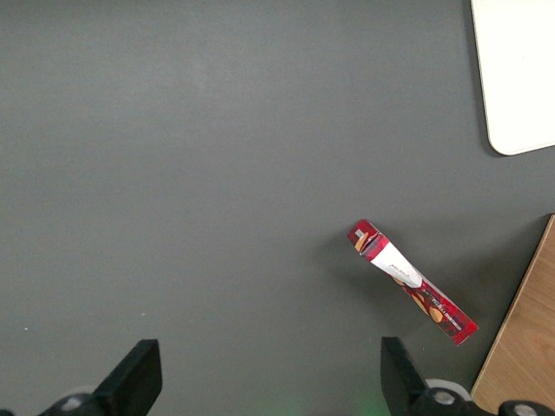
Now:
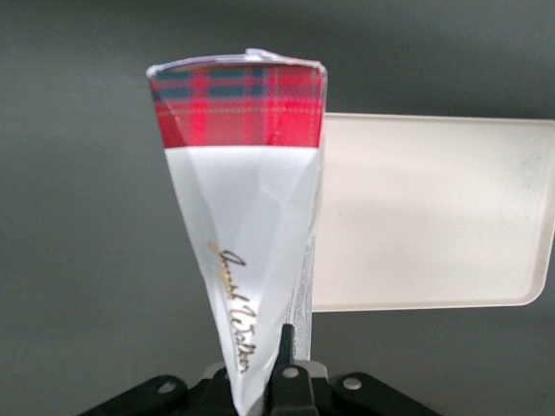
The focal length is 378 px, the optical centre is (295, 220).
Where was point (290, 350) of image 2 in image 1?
on the gripper
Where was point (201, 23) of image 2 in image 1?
out of view
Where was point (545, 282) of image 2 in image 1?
out of view
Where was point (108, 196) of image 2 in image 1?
[325, 90]
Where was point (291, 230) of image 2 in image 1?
moved
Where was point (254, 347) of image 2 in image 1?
moved
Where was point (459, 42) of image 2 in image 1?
out of view
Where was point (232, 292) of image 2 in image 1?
moved
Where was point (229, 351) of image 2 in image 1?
moved
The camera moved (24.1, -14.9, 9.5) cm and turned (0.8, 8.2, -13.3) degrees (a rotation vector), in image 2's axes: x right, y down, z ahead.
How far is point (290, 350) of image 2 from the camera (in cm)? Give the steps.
Same point in image 1: it moves with the camera, so can't triangulate
Estimated depth ≈ 13.5 cm
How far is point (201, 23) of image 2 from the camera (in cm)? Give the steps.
Same point in image 1: out of view, so can't triangulate
Estimated depth ≈ 43.9 cm
